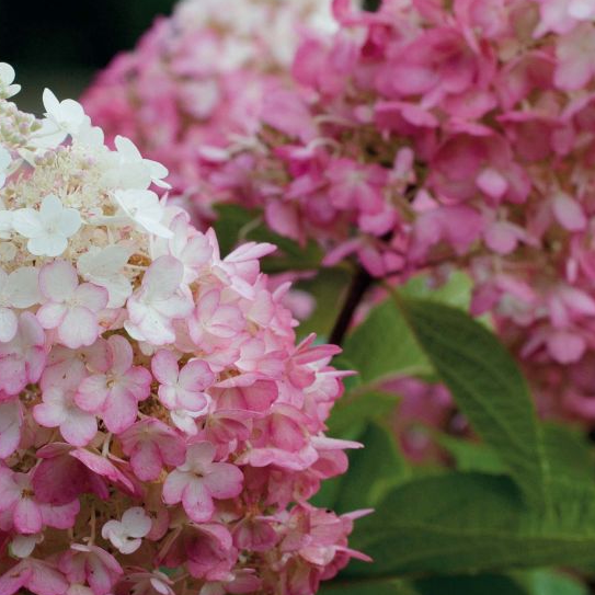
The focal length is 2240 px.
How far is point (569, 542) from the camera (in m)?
0.808
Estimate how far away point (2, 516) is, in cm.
65.5
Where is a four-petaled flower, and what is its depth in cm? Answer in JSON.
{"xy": [202, 482], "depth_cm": 66.2}
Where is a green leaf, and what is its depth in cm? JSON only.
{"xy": [510, 527], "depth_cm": 82.8}
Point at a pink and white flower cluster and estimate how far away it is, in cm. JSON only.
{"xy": [77, 426], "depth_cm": 64.6}
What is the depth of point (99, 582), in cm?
65.8
